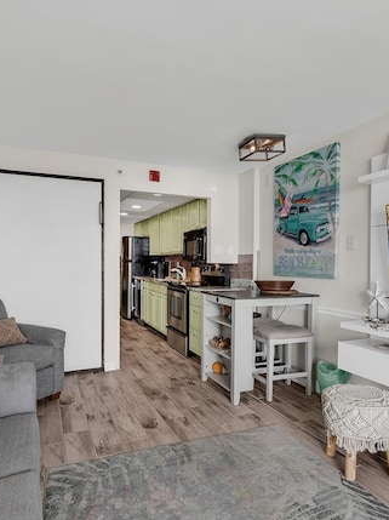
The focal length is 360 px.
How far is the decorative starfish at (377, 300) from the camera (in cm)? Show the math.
Opposite edges: (377, 281), (380, 319)
True size ≈ 28.2 cm
Size in the image = √((380 - 377)² + (319 - 281)²) = 38 px
Distance = focal length × true size / size in the image = 360 × 28.2 / 38 = 267.2 cm
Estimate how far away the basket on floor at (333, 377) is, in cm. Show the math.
Opposite edges: (316, 377), (351, 377)
True size ≈ 29.3 cm
Size in the image = 351 - 316 = 35 px
Distance = focal length × true size / size in the image = 360 × 29.3 / 35 = 301.4 cm
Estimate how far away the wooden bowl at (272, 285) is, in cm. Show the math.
Opposite edges: (255, 283), (294, 283)
True size ≈ 37.8 cm
Size in the image = 294 - 255 = 39 px
Distance = focal length × true size / size in the image = 360 × 37.8 / 39 = 348.9 cm
